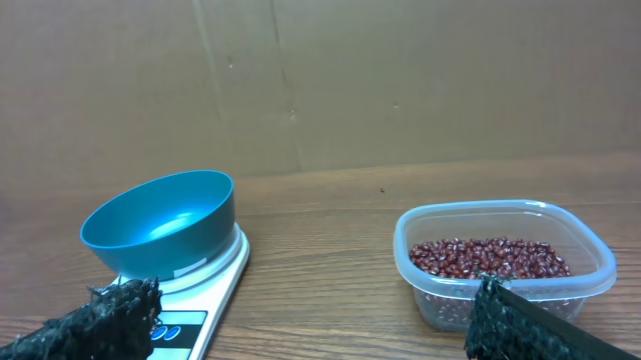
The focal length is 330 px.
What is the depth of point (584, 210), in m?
0.41
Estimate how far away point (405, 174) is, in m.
0.57
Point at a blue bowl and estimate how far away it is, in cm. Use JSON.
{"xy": [185, 203], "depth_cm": 45.0}
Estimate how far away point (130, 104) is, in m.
0.66
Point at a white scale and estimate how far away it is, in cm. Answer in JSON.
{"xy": [196, 293], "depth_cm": 34.2}
